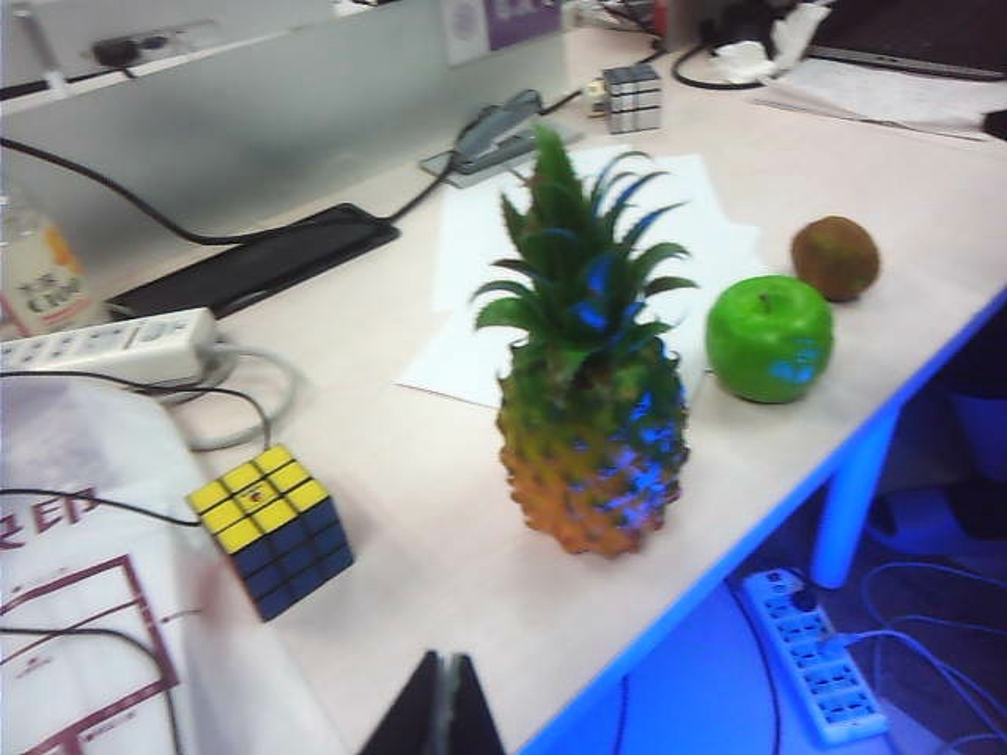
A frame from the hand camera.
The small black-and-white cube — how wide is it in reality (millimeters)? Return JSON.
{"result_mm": 70}
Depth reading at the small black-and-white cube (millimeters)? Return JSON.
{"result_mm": 830}
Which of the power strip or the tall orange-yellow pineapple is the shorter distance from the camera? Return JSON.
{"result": "tall orange-yellow pineapple"}
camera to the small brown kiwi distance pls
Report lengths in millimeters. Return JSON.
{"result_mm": 530}
